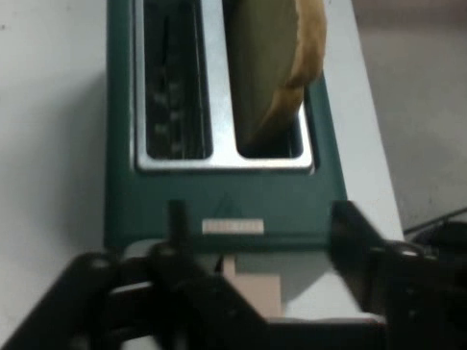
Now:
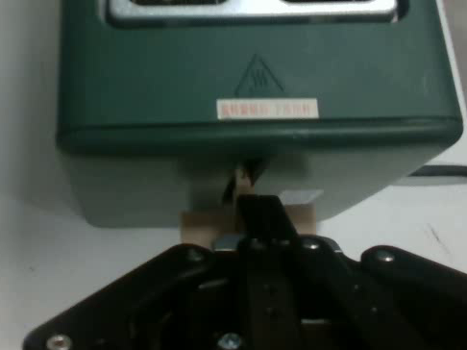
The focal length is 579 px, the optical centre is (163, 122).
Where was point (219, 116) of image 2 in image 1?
[203, 230]
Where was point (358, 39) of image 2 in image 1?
[288, 183]
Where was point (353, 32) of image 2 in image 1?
[285, 178]
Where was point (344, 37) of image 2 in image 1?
[280, 182]
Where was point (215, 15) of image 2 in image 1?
[201, 167]
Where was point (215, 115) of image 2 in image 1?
[201, 229]
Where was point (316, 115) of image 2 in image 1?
[262, 230]
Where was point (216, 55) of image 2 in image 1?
[202, 192]
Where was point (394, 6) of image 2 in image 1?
[311, 162]
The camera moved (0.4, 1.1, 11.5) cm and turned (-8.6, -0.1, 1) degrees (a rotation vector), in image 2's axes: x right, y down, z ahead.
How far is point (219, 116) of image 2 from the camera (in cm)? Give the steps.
Same point in image 1: (203, 230)
Lens distortion: small
Corrected for the turn = (203, 230) rotated by (8.6, 0.1, -1) degrees = (204, 141)
Parallax in y = 141 - 116 = 25 px
Pixels from centre = 141 - 122 = 19 px
Depth = (focal length * move down - pixels from centre * move ahead) / parallax = (579 * 1.1 - 19 * 11.5) / 25 = (636.9 - 218.5) / 25 = 418.4 / 25 = 16.7 cm
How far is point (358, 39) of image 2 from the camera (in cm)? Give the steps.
Same point in image 1: (288, 183)
Lens distortion: small
Corrected for the turn = (288, 183) rotated by (8.6, 0.1, -1) degrees = (289, 94)
Parallax in x = 289 - 358 = -69 px
Pixels from centre = 289 - 163 = 126 px
Depth = (focal length * move right - pixels from centre * move ahead) / parallax = (579 * 0.4 - 126 * 11.5) / (-69) = (231.6 - 1449) / (-69) = -1217.4 / (-69) = 17.6 cm
